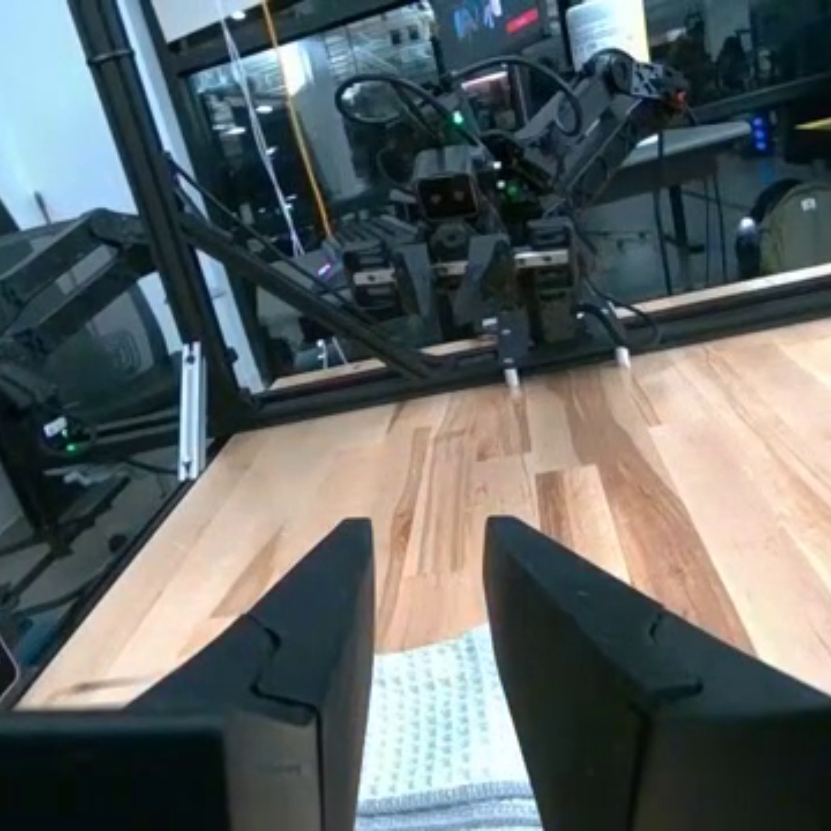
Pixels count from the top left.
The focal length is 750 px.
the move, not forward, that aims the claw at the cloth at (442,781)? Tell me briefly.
Roughly 0.7 in to the right and 7.1 in down.
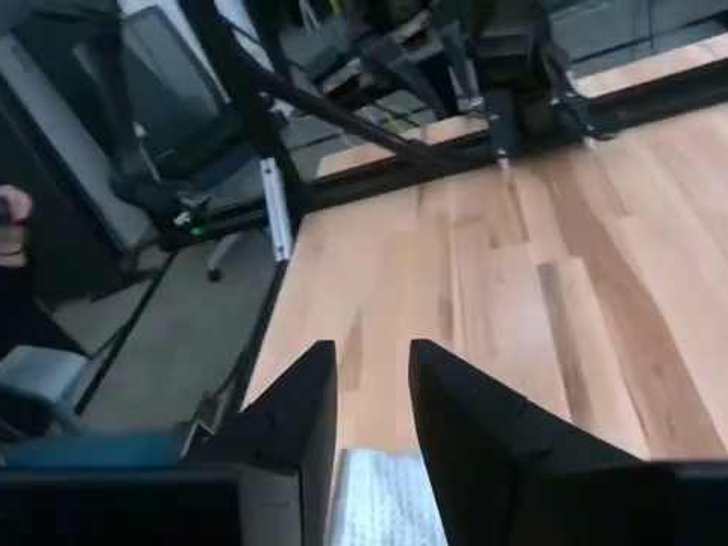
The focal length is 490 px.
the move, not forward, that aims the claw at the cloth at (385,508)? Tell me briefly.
Roughly 1.1 in to the right and 9.1 in down.
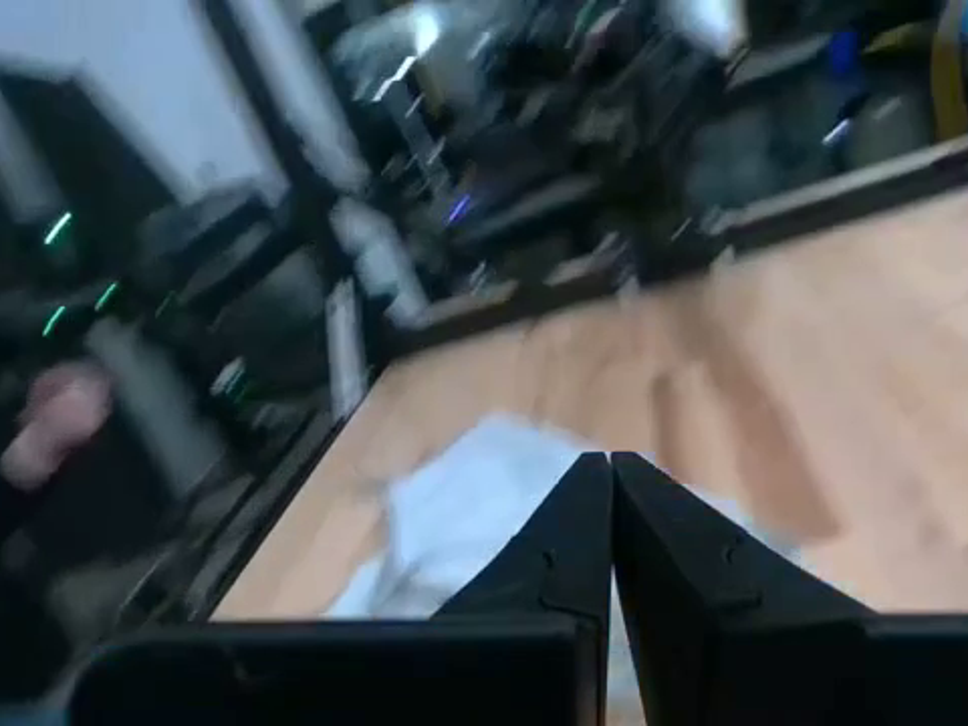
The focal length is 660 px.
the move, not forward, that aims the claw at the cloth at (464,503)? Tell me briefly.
Roughly 2.9 in to the left and 7.4 in down.
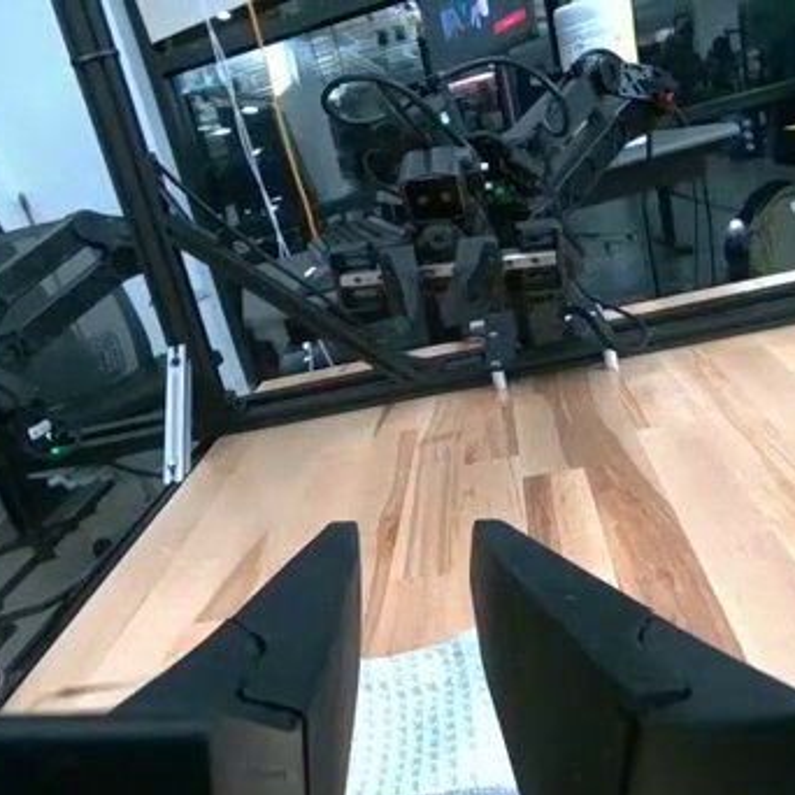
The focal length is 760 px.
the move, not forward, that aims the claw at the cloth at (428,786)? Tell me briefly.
Roughly 0.7 in to the right and 7.1 in down.
